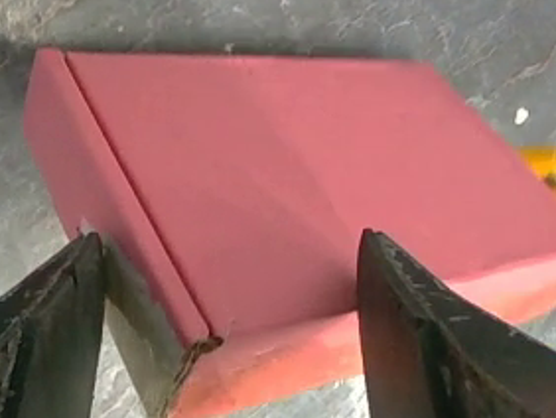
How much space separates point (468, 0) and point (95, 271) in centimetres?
18.7

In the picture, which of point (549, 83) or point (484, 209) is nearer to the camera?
point (484, 209)

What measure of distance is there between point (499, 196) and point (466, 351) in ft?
0.38

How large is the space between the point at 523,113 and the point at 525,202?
0.353 ft

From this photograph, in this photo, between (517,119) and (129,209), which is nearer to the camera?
(129,209)

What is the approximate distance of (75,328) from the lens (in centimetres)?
11.7

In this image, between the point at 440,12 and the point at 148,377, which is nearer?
the point at 148,377

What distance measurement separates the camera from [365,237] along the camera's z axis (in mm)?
146

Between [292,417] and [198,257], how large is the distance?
143mm

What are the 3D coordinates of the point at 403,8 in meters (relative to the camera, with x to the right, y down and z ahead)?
(0.041, -0.066, 0.252)

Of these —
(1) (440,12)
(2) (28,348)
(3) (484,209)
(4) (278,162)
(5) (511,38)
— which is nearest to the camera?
(2) (28,348)

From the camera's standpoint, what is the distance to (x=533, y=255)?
0.619 ft

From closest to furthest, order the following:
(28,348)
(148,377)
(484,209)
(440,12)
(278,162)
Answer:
(28,348), (148,377), (278,162), (484,209), (440,12)

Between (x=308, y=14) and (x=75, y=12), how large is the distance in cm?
7.4

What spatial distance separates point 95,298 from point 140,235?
0.047 ft

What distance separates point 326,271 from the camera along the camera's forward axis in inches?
6.07

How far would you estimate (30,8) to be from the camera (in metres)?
0.18

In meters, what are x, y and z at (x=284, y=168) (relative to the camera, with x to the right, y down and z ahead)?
(0.001, -0.009, 0.171)

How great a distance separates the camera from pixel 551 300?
20.7 cm

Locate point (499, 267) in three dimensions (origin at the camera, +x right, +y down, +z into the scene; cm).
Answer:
(5.1, 1.3, 18.0)

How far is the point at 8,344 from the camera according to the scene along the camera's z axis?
0.09 m

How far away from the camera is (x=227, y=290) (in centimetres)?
13.9

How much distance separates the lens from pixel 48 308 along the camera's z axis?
0.10 meters
